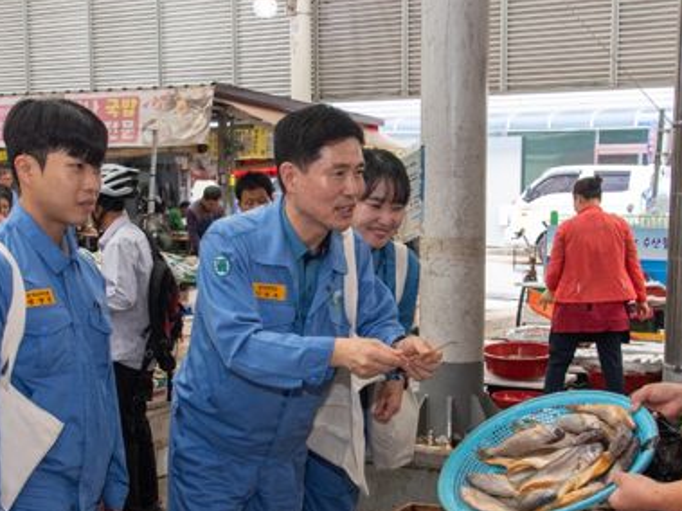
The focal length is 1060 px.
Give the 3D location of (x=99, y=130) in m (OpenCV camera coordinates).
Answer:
(-0.70, -0.36, 3.14)

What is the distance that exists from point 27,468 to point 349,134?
1.46 metres

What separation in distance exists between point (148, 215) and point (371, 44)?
7.29m

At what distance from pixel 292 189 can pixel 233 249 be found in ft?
0.93

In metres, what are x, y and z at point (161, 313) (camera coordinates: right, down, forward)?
(-1.09, 0.36, 6.44)

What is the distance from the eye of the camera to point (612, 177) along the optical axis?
23.6 metres

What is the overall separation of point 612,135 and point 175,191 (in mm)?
12184

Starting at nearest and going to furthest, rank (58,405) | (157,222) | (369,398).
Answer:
(58,405), (369,398), (157,222)

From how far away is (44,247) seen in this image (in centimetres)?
308

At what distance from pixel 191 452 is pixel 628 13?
16255mm

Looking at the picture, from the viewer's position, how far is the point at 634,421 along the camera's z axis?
133 inches

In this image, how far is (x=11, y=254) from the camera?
9.71ft

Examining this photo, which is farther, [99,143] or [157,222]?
[157,222]

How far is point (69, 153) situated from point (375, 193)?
178 centimetres

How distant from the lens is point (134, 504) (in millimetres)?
6475

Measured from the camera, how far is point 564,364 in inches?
343

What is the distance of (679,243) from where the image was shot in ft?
22.4

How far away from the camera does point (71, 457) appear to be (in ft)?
9.84

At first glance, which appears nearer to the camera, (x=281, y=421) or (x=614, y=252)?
(x=281, y=421)

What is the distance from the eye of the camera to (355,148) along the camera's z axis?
3525 mm

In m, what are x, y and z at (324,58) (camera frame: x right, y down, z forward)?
(-0.31, -3.77, 20.69)

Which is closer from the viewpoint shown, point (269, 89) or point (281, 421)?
point (281, 421)

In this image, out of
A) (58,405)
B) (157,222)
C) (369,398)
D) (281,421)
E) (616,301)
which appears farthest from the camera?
(157,222)
